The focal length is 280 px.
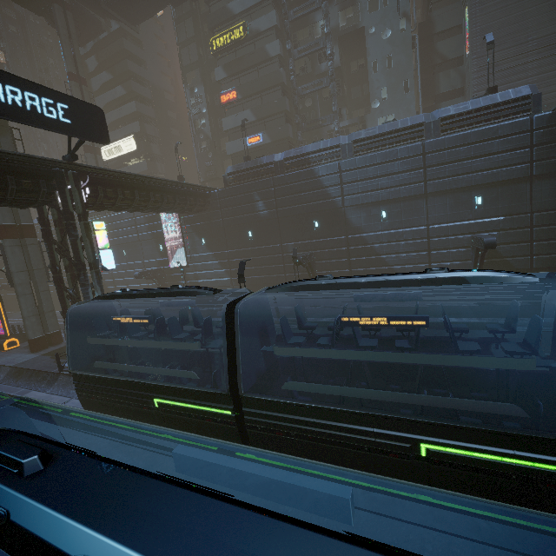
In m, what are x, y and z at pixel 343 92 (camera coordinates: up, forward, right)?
(22.62, 33.91, 8.00)

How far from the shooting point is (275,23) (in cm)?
3138

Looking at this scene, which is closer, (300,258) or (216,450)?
(216,450)

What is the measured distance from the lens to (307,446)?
7551 mm

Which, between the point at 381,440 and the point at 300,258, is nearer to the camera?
the point at 381,440

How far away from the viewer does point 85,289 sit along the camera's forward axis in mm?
16906

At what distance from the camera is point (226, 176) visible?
88.9 ft

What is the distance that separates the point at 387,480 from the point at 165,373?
7.30 meters

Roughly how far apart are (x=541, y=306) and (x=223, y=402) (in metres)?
21.0

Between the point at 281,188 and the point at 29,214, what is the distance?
67.7 feet

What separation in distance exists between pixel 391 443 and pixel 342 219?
19.0 m

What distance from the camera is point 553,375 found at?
23.2 feet

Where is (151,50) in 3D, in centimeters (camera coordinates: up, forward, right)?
(3874, 4741, -2156)

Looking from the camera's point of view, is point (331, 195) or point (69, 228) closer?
point (69, 228)

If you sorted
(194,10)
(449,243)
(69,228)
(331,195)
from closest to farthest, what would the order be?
1. (69,228)
2. (449,243)
3. (331,195)
4. (194,10)

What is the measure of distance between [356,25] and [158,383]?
132ft

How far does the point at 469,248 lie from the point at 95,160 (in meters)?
45.3

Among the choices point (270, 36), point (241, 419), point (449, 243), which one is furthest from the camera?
point (270, 36)

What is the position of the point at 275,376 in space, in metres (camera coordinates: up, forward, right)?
(-3.65, 10.30, -0.08)

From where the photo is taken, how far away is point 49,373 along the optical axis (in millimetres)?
17906

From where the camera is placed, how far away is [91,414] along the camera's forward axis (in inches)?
469

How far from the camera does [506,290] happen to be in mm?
19578

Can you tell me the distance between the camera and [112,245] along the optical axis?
114 ft
